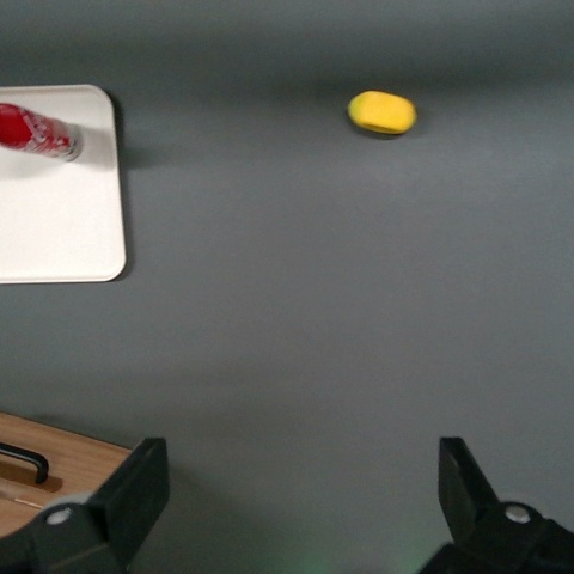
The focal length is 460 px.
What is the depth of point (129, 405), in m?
0.685
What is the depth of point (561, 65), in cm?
61.0
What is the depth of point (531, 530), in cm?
8.8
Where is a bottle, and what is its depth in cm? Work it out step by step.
Position in the image: (12, 126)
Edge pixels: (5, 146), (18, 107)
Size in pixels = √((18 − 5)² + (146 − 107)²) = 41 px
True size ≈ 4.6 cm
Distance = focal length × true size / size in pixels = 460 × 4.6 / 41 = 51.6 cm
